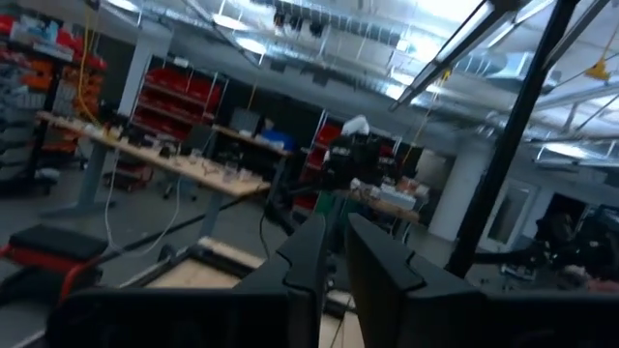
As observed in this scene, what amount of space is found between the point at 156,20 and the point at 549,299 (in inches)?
208.66

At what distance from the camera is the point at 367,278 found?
3.26 inches

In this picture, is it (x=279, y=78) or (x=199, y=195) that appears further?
(x=279, y=78)

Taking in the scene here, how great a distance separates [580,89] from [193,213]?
434.8 cm

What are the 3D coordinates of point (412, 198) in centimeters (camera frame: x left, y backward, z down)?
(-79.9, -247.9, 17.3)

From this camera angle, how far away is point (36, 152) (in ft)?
8.166

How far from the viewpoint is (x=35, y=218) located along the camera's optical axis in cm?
219.1

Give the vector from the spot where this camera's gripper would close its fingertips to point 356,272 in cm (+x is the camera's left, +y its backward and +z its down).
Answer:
(-0.3, 1.7, 0.9)

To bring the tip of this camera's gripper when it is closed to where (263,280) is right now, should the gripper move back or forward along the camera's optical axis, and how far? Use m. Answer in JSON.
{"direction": "back", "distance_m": 0.048}

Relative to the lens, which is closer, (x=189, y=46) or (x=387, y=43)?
(x=387, y=43)

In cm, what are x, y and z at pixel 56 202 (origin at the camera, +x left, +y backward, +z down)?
(206.0, -250.2, 20.8)

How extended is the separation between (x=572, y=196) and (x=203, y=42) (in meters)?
5.641

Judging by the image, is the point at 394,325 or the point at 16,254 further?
the point at 16,254

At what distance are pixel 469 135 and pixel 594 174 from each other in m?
1.687

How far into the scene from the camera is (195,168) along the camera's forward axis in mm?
2275

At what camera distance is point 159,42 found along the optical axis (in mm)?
4341

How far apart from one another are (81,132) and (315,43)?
2.882m

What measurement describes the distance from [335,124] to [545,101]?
2565mm

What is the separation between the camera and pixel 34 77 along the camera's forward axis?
2.294 meters

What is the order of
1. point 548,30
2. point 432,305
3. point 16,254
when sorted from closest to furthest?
point 432,305
point 548,30
point 16,254

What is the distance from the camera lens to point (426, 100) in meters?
4.601

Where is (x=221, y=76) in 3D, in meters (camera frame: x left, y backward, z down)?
(1.234, -4.299, -1.376)

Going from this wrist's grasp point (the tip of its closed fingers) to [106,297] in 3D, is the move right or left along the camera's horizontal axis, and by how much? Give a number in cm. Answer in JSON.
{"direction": "left", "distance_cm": 3.3}

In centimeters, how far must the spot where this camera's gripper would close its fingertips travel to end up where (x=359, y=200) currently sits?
249.5

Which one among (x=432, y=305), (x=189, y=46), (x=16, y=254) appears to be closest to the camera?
(x=432, y=305)

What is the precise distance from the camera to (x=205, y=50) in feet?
14.650

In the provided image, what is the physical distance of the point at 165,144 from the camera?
251.7cm
